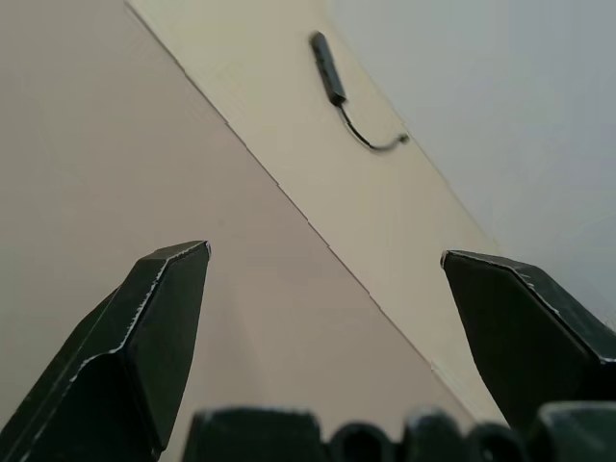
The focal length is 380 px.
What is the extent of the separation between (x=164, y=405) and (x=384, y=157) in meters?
0.41

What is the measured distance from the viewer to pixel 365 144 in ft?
1.36

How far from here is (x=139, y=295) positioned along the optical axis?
66 millimetres

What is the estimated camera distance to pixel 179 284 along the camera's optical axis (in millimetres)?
78

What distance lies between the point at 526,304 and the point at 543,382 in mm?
13

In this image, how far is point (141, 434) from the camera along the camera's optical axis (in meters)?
0.06

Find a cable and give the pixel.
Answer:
(340,97)

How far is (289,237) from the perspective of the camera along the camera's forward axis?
243 millimetres

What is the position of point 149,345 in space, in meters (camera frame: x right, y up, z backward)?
(-0.025, -0.019, -0.062)

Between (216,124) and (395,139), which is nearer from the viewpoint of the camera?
(216,124)

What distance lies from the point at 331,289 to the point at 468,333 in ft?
0.54

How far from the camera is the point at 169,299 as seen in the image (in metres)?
0.07

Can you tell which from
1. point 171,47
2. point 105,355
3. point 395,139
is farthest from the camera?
point 395,139

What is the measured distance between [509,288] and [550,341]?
1.3 cm

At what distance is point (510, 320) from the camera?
0.07 meters

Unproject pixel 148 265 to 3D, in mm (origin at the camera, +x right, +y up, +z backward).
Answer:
(-30, -7, -74)

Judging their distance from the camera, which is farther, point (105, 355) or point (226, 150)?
point (226, 150)

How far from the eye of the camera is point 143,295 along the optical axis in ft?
0.21
